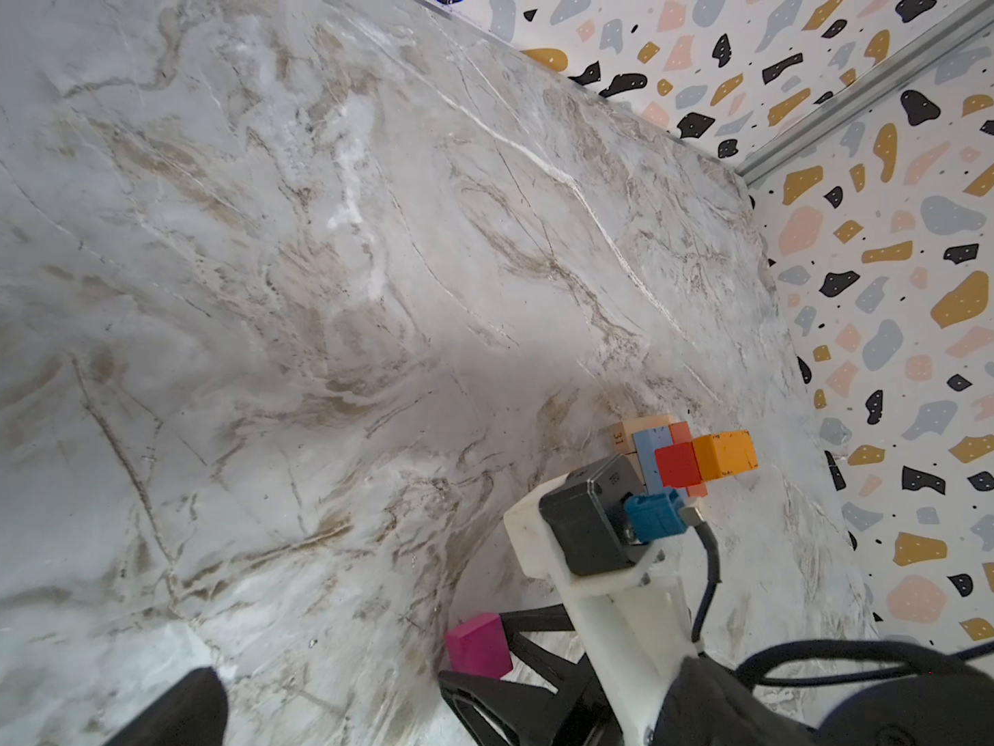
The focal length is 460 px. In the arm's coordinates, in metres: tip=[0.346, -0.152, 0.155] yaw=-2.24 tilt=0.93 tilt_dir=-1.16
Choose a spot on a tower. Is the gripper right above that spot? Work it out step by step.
Tower: at (685, 453)
Where the gripper would land: (276, 641)
Gap right in the image ≈ 0.260 m
Gap up in the image ≈ 0.109 m
Image right, in the arm's axes = (cos(yaw), sin(yaw)) = (cos(-2.24), sin(-2.24)) = (-0.620, -0.784)
Image up, in the arm's axes = (-sin(yaw), cos(yaw)) = (0.784, -0.620)
Move = gap right × image right + gap up × image up = 0.260 × (-0.620, -0.784) + 0.109 × (0.784, -0.620) = (-0.076, -0.271) m
New position = tip + move = (0.346, -0.152) + (-0.076, -0.271) = (0.270, -0.423) m
Distance to move = √((-0.076)² + (-0.271)²) = 0.281 m
Lined up (within 0.02 m)? 0.281 ≥ 0.02, so no
